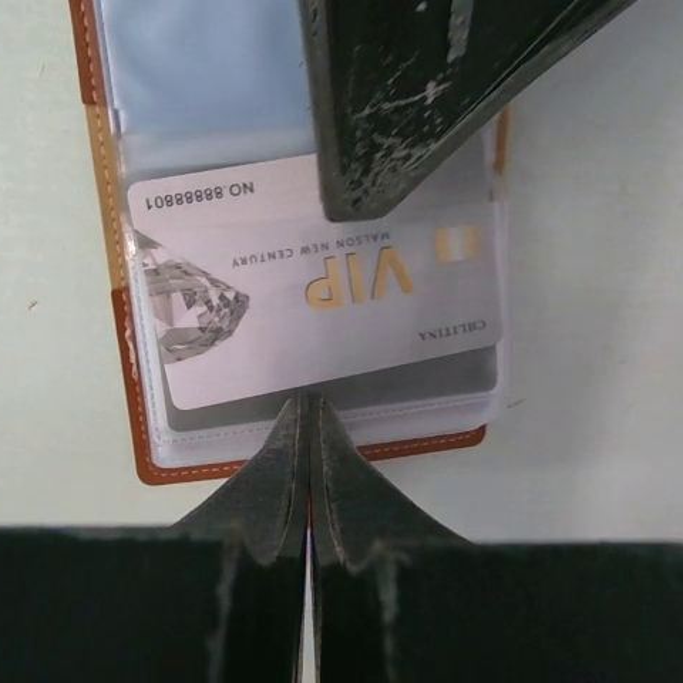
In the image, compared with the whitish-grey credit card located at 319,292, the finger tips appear lower.
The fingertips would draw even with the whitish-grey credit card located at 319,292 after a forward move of 2.1 centimeters.
